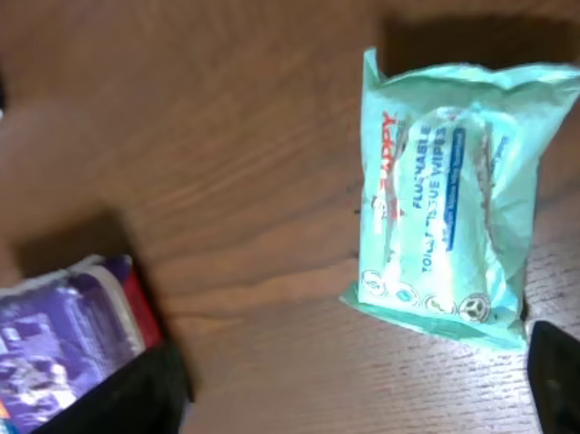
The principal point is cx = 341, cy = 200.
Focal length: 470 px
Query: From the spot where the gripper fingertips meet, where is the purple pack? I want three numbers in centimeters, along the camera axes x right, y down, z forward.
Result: [-16.5, 3.9, 16.8]
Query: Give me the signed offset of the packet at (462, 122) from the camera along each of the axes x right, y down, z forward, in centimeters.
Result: [3.9, -2.6, 15.1]
